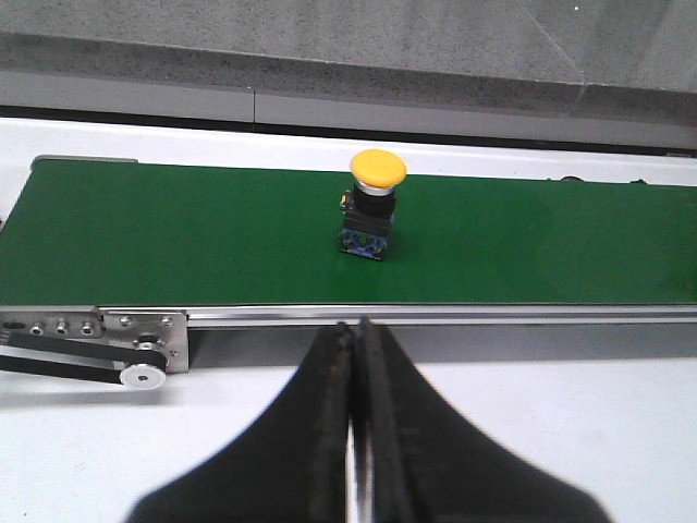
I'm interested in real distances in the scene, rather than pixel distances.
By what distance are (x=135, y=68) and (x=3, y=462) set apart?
37.8cm

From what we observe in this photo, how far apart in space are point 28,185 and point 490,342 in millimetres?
381

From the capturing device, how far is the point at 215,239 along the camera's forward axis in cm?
38.8

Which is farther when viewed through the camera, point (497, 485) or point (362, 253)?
point (362, 253)

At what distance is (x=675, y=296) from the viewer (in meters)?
0.41

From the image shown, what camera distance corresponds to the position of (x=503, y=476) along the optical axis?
0.207 ft

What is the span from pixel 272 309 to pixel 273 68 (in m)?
0.31

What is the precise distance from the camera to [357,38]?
2.024ft

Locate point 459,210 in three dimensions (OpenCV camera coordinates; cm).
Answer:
(9.2, -2.2, 45.0)

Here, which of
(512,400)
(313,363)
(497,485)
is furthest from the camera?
(512,400)

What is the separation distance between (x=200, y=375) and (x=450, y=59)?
437 mm

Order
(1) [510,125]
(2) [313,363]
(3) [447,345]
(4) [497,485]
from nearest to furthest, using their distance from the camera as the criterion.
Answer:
(4) [497,485] < (2) [313,363] < (3) [447,345] < (1) [510,125]

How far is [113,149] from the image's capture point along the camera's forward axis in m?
0.55

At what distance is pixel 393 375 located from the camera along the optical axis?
0.308ft

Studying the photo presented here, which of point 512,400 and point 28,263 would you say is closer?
point 28,263

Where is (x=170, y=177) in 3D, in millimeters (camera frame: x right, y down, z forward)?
(-144, -49, 431)

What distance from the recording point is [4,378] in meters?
0.36

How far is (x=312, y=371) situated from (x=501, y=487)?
0.04 m

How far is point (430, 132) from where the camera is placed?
2.138ft

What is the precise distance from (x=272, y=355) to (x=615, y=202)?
336mm

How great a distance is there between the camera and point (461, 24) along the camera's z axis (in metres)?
0.70

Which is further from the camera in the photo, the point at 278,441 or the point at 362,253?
the point at 362,253

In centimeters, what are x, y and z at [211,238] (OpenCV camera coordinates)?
(-10.0, 0.0, 38.8)
